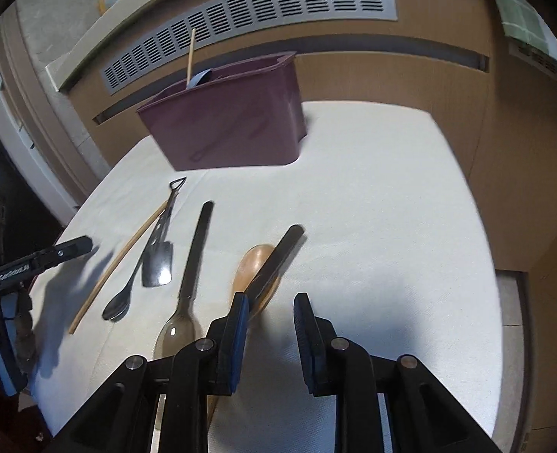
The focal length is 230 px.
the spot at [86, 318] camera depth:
162 mm.
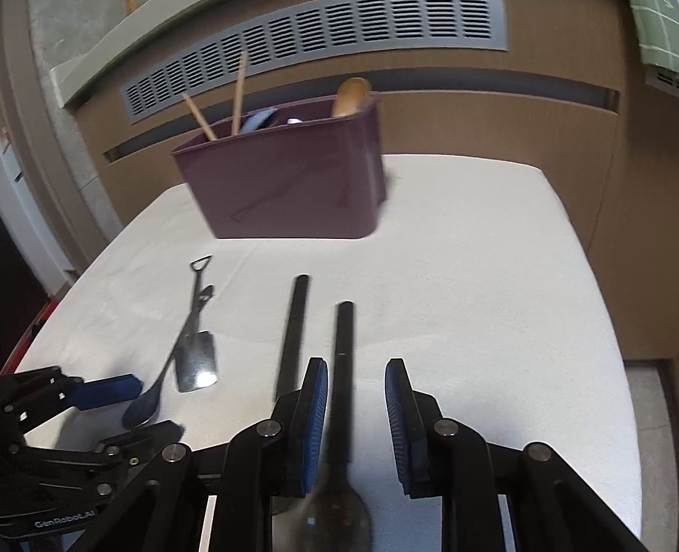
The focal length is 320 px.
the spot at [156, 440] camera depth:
136 mm.
